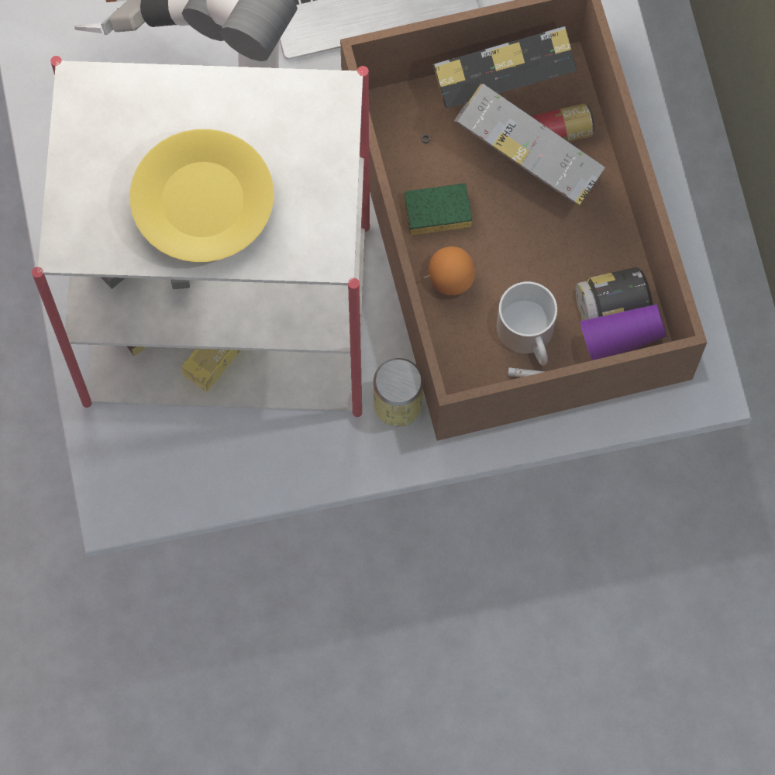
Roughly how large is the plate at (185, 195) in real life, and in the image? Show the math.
Real size: about 18.6 cm
Endpoints: (129, 195), (273, 195)
Apparent size = 273 - 129 = 144 px
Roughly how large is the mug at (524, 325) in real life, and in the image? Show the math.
Real size: about 10.9 cm
Endpoints: (519, 353), (533, 282)
Apparent size = sqrt((533 - 519)^2 + (353 - 282)^2) = 72 px
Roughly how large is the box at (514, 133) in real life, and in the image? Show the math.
Real size: about 22.1 cm
Endpoints: (468, 102), (591, 186)
Apparent size = sqrt((591 - 468)^2 + (186 - 102)^2) = 149 px
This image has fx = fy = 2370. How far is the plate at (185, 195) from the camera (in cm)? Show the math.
Depth = focal length * real size / apparent size = 2370 * 18.6 / 144 = 306.1 cm
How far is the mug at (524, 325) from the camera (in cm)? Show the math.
Depth = focal length * real size / apparent size = 2370 * 10.9 / 72 = 358.8 cm
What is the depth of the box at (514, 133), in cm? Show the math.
Depth = focal length * real size / apparent size = 2370 * 22.1 / 149 = 351.5 cm
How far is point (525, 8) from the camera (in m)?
3.60
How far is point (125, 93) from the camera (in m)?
3.13
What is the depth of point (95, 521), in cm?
351.4
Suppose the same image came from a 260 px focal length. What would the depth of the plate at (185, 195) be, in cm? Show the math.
Depth = focal length * real size / apparent size = 260 * 18.6 / 144 = 33.6 cm
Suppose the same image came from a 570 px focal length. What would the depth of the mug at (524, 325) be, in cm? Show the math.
Depth = focal length * real size / apparent size = 570 * 10.9 / 72 = 86.3 cm
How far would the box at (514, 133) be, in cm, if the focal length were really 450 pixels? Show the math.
Depth = focal length * real size / apparent size = 450 * 22.1 / 149 = 66.7 cm
